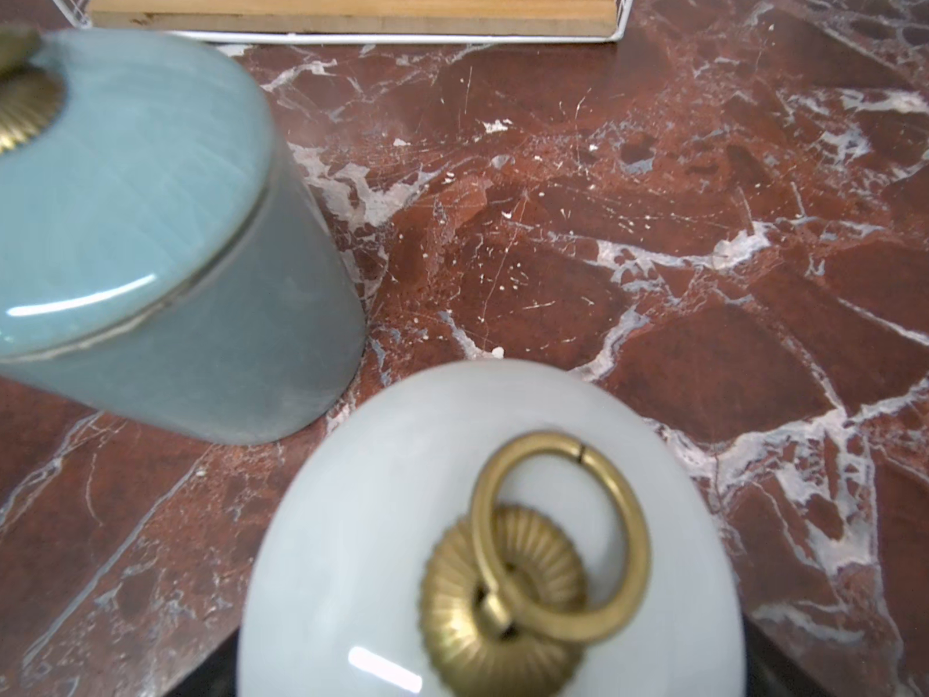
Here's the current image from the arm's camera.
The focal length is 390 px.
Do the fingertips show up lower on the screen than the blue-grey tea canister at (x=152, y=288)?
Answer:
yes
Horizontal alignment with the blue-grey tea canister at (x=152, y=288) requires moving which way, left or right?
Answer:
left
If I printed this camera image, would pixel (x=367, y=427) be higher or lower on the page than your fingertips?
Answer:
higher
